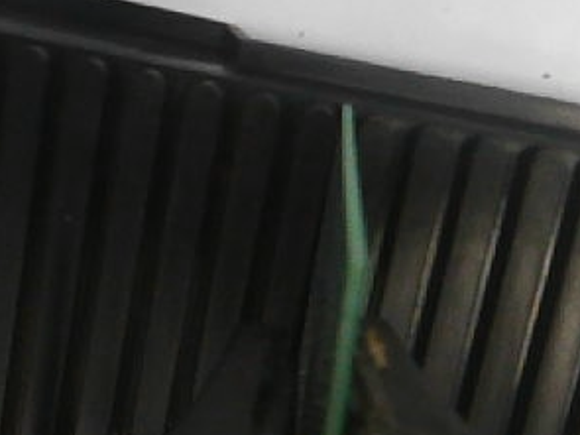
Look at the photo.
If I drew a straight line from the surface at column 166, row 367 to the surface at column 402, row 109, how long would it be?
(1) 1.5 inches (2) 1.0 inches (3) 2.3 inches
3
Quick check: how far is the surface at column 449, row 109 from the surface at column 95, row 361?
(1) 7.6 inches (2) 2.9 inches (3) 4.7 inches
2
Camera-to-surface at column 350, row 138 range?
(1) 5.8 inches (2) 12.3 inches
1
